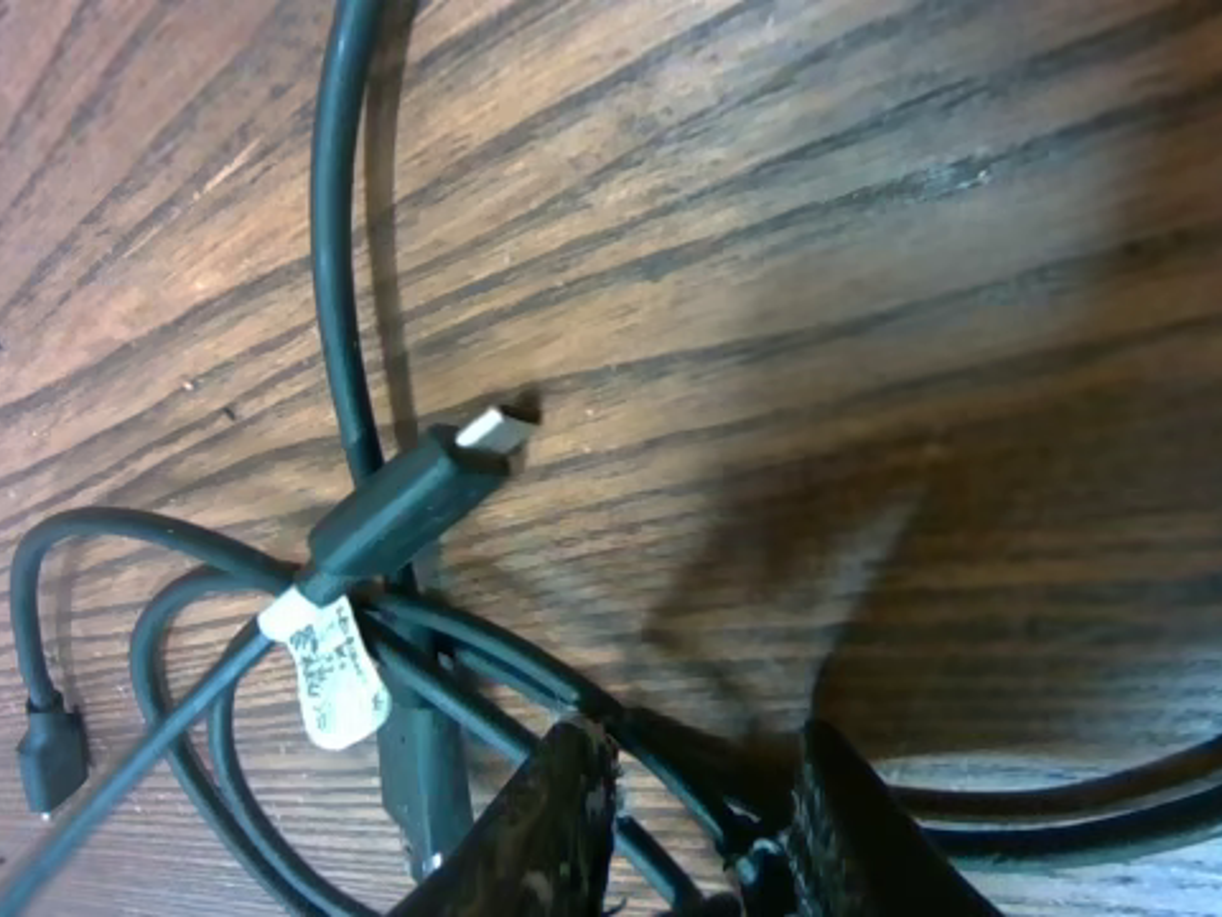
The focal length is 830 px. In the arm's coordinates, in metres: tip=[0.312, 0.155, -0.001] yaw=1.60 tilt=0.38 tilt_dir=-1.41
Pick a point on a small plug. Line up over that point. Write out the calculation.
Small plug: pixel (52, 752)
Spot straight below the gripper: (738, 712)
Error right in the picture ≈ -0.162 m
Error up in the picture ≈ -0.070 m
Picture right, in the arm's axes = (cos(yaw), sin(yaw)) = (cos(1.60), sin(1.60)) = (-0.029, 1.000)
Picture up, in the arm's axes = (-sin(yaw), cos(yaw)) = (-1.000, -0.029)
Move = error right · picture right + error up · picture up = -0.162 · (-0.029, 1.000) + (-0.070) · (-1.000, -0.029) = (0.075, -0.160) m
New position = tip + move = (0.312, 0.155) + (0.075, -0.160) = (0.387, -0.005) m
Length of the move = √(0.075² + (-0.160)²) = 0.177 m
Lined up before the move (within 0.02 m)? 0.177 ≥ 0.02, so no
